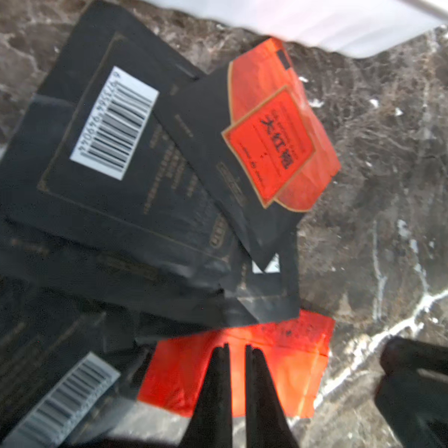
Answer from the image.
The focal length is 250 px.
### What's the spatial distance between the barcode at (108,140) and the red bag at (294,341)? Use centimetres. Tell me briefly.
Around 12.4cm, point to point.

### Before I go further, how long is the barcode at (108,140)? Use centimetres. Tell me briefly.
3.3cm, roughly.

